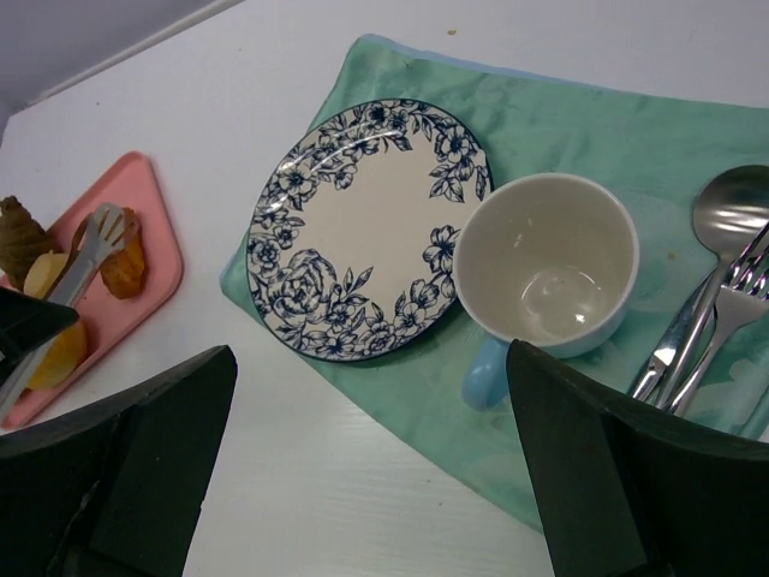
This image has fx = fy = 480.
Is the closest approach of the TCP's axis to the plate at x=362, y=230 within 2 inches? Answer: nope
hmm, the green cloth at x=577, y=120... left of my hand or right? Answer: right
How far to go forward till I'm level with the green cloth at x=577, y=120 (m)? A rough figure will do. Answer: 0.22 meters
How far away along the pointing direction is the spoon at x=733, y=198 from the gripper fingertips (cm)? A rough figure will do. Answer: 12 centimeters
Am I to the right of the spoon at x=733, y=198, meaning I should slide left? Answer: nope
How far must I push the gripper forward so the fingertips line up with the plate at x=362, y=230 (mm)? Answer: 199 millimeters
